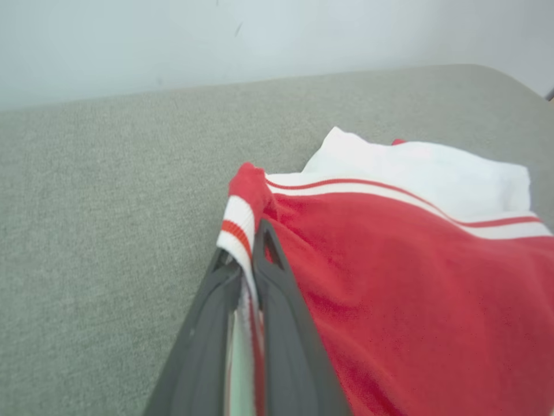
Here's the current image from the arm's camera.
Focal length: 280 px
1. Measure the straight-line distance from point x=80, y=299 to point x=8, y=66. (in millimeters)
356 millimeters.
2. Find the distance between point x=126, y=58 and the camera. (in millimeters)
356 millimeters.
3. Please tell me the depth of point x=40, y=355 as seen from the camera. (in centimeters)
11.0 centimeters.
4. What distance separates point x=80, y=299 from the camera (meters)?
0.128 meters.
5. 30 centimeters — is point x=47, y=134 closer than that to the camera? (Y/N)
Y.
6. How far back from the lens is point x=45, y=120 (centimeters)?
21.2 centimeters.
